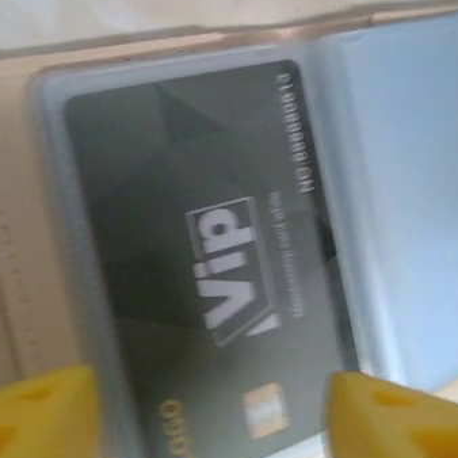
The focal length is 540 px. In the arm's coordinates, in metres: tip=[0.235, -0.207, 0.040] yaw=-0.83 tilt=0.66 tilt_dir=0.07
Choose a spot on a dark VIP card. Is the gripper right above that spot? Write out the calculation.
Dark VIP card: pixel (203, 278)
Spot straight below the gripper: (169, 367)
Gap right in the picture ≈ 0.007 m
Gap up in the picture ≈ 0.018 m
Picture right, in the arm's axes = (cos(yaw), sin(yaw)) = (cos(-0.83), sin(-0.83)) = (0.675, -0.738)
Picture up, in the arm's axes = (-sin(yaw), cos(yaw)) = (0.738, 0.675)
Move = gap right × picture right + gap up × picture up = 0.007 × (0.675, -0.738) + 0.018 × (0.738, 0.675) = (0.018, 0.007) m
Target = tip + move = (0.235, -0.207) + (0.018, 0.007) = (0.253, -0.200) m
Length of the move = √(0.018² + 0.007²) = 0.019 m
Lined up (within 0.02 m)? 0.019 < 0.02, so yes
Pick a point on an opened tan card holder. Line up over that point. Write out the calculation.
Opened tan card holder: pixel (18, 237)
Spot straight below the gripper: (169, 367)
Gap right in the picture ≈ -0.030 m
Gap up in the picture ≈ 0.026 m
Picture right, in the arm's axes = (cos(yaw), sin(yaw)) = (cos(-0.83), sin(-0.83)) = (0.675, -0.738)
Picture up, in the arm's axes = (-sin(yaw), cos(yaw)) = (0.738, 0.675)
Move = gap right × picture right + gap up × picture up = -0.030 × (0.675, -0.738) + 0.026 × (0.738, 0.675) = (-0.001, 0.040) m
Target = tip + move = (0.235, -0.207) + (-0.001, 0.040) = (0.234, -0.167) m
Length of the move = √((-0.001)² + 0.040²) = 0.040 m
Lined up before moving (within 0.02 m)? 0.040 ≥ 0.02, so no
